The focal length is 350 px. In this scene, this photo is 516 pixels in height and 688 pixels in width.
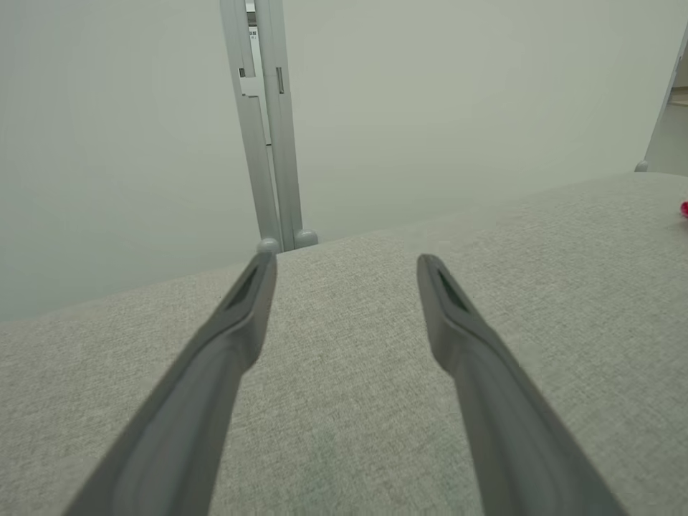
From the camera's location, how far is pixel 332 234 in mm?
644

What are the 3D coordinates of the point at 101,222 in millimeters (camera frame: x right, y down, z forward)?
(-344, -50, 478)

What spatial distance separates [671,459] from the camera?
0.131m

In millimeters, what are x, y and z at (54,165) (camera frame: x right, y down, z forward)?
(-373, -119, 426)

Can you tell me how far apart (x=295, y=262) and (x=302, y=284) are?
0.114 feet

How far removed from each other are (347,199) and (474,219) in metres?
0.315

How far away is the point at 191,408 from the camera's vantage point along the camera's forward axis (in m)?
0.060

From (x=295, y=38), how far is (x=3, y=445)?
517mm

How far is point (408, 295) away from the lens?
22.6 cm

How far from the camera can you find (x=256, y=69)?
0.471 metres

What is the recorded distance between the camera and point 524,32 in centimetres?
60.6

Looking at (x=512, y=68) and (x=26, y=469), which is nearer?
(x=26, y=469)

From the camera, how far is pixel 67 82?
1.287 ft

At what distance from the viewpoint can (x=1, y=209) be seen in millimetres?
421

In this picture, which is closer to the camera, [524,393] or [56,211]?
[524,393]

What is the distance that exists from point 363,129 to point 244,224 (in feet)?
0.830

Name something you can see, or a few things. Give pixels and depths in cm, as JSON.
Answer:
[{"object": "grey metal post", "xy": [268, 144], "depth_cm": 52.5}, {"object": "pale wall", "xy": [56, 144], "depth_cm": 41.6}]

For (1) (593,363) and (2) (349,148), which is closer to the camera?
(1) (593,363)
